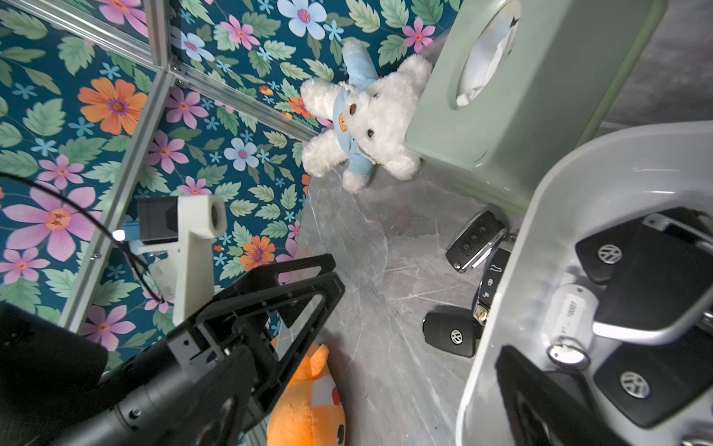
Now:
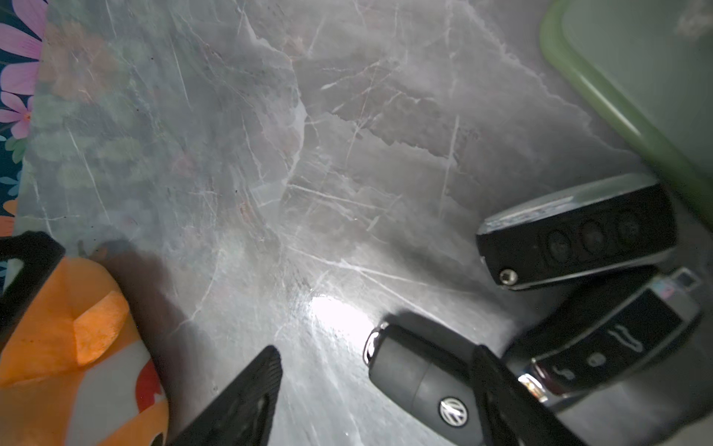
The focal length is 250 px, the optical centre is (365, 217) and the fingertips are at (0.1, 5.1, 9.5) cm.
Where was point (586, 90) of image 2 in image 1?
[470, 191]
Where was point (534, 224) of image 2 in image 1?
[457, 242]
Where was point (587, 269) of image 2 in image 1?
[478, 250]
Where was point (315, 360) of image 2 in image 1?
[407, 352]
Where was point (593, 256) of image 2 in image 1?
[477, 244]
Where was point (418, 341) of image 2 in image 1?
[440, 314]
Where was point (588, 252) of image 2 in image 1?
[475, 243]
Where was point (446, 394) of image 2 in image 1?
[452, 329]
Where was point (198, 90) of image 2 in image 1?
[350, 248]
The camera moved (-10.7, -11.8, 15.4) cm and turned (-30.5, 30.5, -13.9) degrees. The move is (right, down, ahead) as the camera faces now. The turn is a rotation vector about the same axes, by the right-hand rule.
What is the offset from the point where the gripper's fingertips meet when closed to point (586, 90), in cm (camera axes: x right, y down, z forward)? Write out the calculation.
In image 1: (470, 191)
Lens distortion: small
Without the rotation = (470, 191) rotated by (30.5, -30.5, 13.9) degrees = (357, 55)
Disparity in x = 357 - 586 = -229 px
Pixels from centre = 357 - 365 = -8 px
Depth = (focal length × move right - pixels from centre × move ahead) / disparity = (250 × (-10.7) - (-8) × 15.4) / (-229) = (-2675 - (-123.2)) / (-229) = -2551.8 / (-229) = 11.1 cm
Right of the camera ≈ 9.8 cm
Down from the camera ≈ -5.3 cm
Offset = (right, down, depth) - fingertips = (9.8, -5.3, 11.1) - (0.1, 5.1, 9.5) = (9.7, -10.4, 1.6) cm
Between the fingers? no
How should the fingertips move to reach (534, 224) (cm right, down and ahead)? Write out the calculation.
In image 1: (457, 242)
Lens distortion: small
Without the rotation = (457, 242) rotated by (30.5, -30.5, 13.9) degrees = (328, 108)
Disparity in x = 328 - 534 = -206 px
Pixels from centre = 328 - 365 = -37 px
Depth = (focal length × move right - pixels from centre × move ahead) / disparity = (250 × (-10.7) - (-37) × 15.4) / (-206) = (-2675 - (-569.8)) / (-206) = -2105.2 / (-206) = 10.2 cm
Right of the camera = (x - centre x) × depth / focal length = (534 - 365) × 10.2 / 250 = 6.9 cm
Down from the camera = (y - centre y) × depth / focal length = (224 - 217) × 10.2 / 250 = 0.3 cm
Offset = (right, down, depth) - fingertips = (6.9, 0.3, 10.2) - (0.1, 5.1, 9.5) = (6.8, -4.8, 0.7) cm
Between the fingers? no
